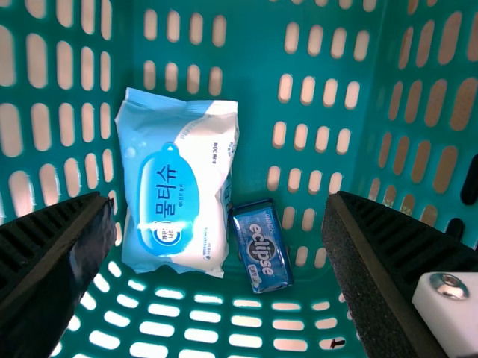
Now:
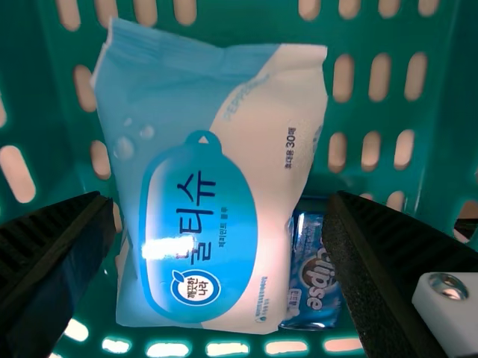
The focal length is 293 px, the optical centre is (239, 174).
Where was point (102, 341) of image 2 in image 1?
[128, 281]
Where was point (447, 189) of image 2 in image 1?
hidden
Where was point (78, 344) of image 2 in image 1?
[116, 279]
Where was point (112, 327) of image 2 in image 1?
[135, 274]
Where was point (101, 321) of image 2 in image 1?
[129, 268]
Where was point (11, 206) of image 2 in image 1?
[102, 182]
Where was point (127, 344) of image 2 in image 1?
[143, 286]
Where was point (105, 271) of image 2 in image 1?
hidden
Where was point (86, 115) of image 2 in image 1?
hidden
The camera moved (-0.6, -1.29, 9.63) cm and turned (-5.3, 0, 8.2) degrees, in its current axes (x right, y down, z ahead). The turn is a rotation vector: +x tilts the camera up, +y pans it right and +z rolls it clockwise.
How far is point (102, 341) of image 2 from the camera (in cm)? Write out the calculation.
Same point in image 1: (128, 281)
Lens distortion: small
Without the rotation = (128, 281) rotated by (5.3, 0, -8.2) degrees = (145, 265)
Disparity in y = 265 - 341 = -76 px
Pixels from centre = 265 - 174 = 91 px
Depth = (focal length * move down - pixels from centre * move ahead) / disparity = (293 * (-1.29) - 91 * 9.63) / (-76) = (-377.97 - 876.33) / (-76) = -1254.3 / (-76) = 16.5 cm
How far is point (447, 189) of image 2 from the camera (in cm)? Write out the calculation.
Same point in image 1: hidden, so can't triangulate
Depth: about 14.6 cm
